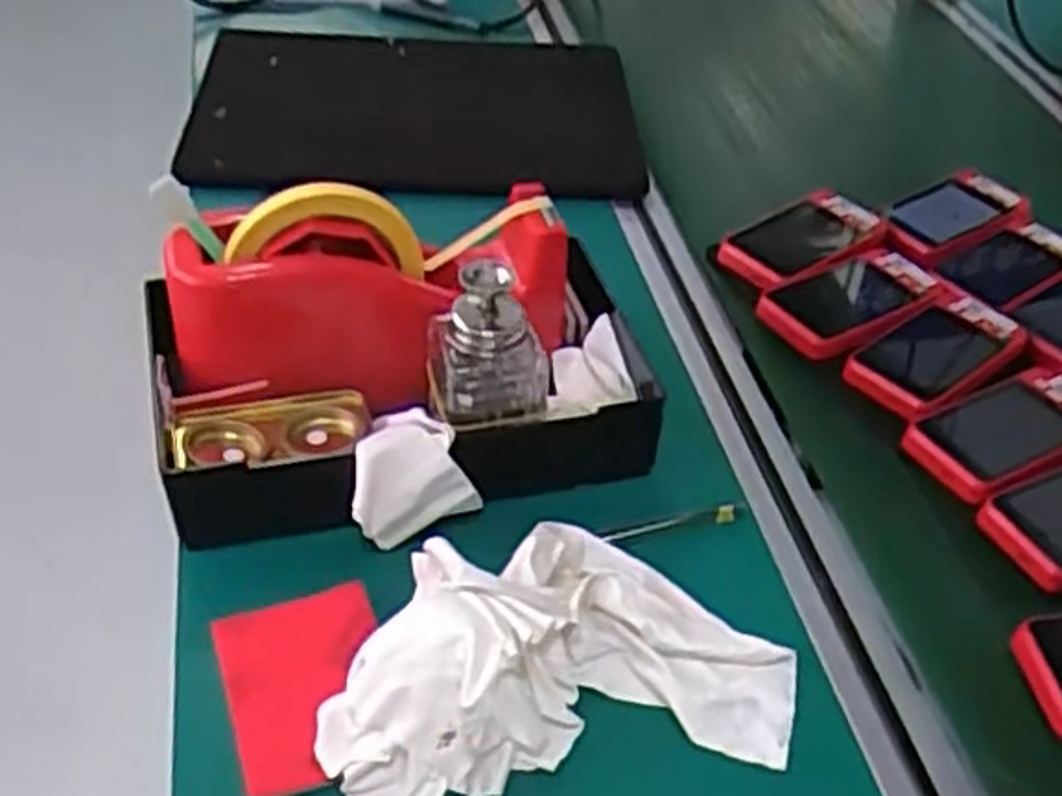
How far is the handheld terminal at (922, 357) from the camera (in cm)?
70.5
